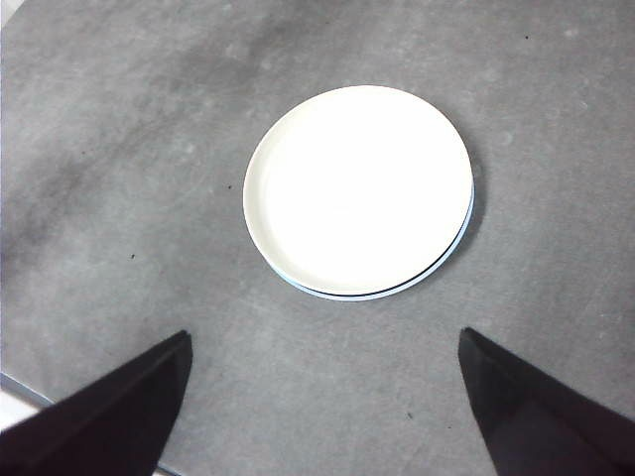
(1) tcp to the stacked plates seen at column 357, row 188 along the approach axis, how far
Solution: about 309 millimeters
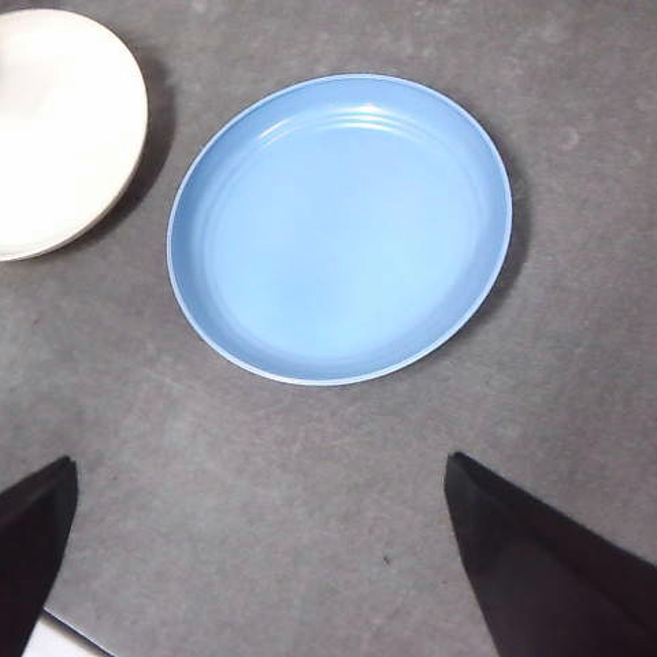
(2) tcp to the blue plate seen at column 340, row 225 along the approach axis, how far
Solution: about 271 millimeters
